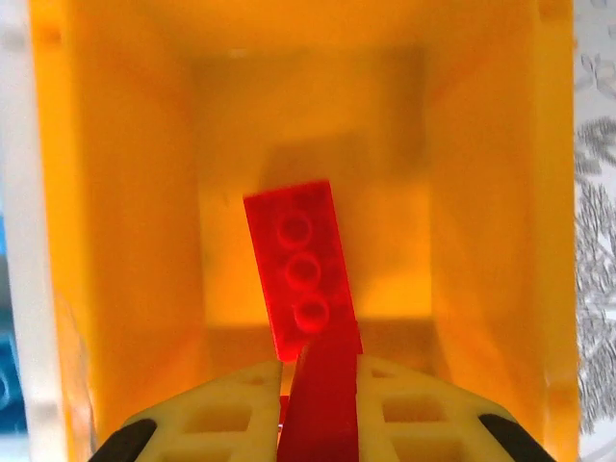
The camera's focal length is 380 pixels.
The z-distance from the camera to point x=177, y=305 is 5.2 inches.
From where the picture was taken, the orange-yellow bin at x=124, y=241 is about 4.0 inches away.
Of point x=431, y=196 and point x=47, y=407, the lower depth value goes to point x=47, y=407.
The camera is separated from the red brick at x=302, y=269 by 5.3 inches.
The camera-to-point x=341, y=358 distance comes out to 3.4 inches.
